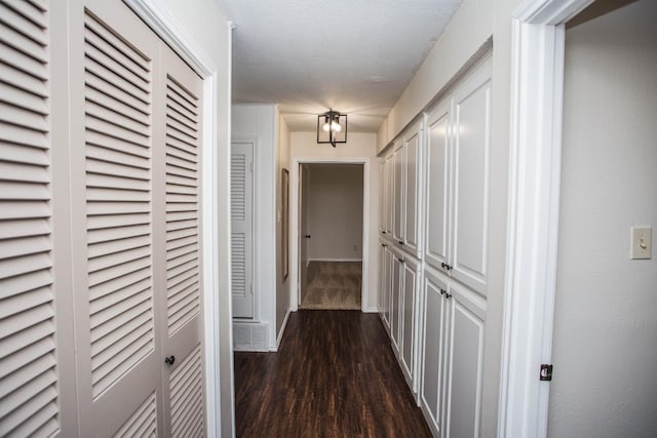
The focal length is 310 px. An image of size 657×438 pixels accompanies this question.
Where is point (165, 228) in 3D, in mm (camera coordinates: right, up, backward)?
(-569, -32, -1076)

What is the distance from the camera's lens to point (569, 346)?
1.01m

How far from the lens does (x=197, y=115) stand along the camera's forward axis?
4.35 ft

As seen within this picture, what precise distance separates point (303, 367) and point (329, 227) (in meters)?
5.34

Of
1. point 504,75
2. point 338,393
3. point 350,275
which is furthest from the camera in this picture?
point 350,275

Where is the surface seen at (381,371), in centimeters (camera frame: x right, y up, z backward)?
(46, -132, -265)

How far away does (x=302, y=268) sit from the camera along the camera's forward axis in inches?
196

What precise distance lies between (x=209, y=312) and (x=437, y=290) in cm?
125

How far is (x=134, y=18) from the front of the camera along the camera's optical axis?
88 centimetres

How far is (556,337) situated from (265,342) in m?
2.59

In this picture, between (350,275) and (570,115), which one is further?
(350,275)

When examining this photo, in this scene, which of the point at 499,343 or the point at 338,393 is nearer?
the point at 499,343

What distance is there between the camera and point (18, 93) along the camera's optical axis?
1.81 feet

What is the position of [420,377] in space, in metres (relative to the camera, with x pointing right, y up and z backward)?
(0.64, -1.10, -2.13)

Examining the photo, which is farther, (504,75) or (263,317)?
(263,317)

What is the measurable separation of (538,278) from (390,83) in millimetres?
1913

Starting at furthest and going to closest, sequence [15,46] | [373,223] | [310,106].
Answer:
[373,223]
[310,106]
[15,46]

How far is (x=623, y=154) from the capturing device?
0.98m

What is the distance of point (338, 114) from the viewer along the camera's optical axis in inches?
121

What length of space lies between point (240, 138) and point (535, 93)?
2603mm

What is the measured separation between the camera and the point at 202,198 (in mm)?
1382

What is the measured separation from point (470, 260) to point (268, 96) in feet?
7.30

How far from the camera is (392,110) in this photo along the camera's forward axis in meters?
3.01
